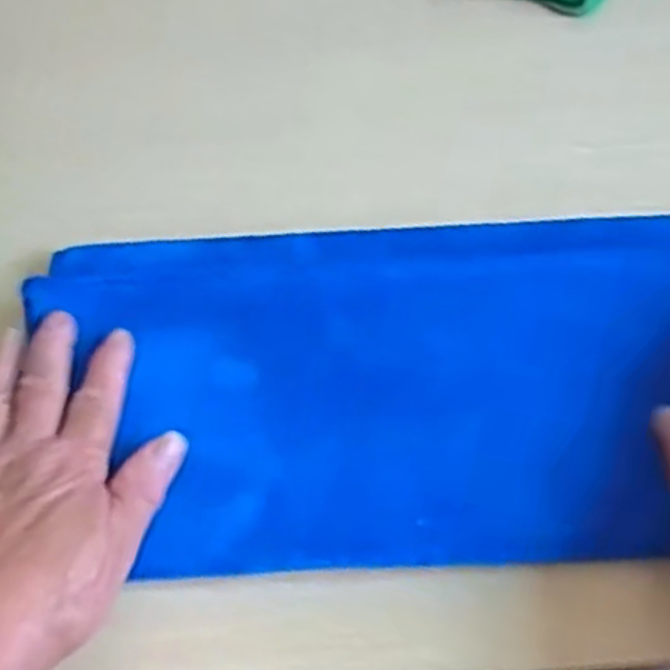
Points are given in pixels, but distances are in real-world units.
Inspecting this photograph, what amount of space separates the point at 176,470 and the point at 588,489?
0.568ft

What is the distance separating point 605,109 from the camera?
50.8cm

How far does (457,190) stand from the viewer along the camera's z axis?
0.482m

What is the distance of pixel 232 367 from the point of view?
1.372 ft

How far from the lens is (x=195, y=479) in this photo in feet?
1.262

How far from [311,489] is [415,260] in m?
0.124

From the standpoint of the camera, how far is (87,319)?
43.2 cm

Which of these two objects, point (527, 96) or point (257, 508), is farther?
point (527, 96)

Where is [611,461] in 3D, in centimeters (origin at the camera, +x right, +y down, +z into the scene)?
(11.6, 5.4, 38.7)

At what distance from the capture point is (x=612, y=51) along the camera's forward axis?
0.535 m

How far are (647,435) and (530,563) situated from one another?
0.242ft

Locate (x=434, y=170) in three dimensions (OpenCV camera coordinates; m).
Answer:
(0.052, -0.086, 0.493)

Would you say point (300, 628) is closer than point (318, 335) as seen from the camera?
Yes

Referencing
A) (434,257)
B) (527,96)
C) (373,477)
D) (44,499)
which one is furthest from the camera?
(527,96)

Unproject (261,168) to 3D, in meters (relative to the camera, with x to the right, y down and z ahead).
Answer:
(-0.040, -0.090, 0.508)

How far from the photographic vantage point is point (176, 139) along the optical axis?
520 millimetres

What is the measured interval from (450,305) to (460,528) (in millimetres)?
106

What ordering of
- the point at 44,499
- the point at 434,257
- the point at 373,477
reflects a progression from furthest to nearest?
the point at 434,257 → the point at 373,477 → the point at 44,499

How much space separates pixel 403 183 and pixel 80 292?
0.577 ft

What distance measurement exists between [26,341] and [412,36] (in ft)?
0.935

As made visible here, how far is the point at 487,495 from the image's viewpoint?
38.3 cm

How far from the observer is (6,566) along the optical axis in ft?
1.067
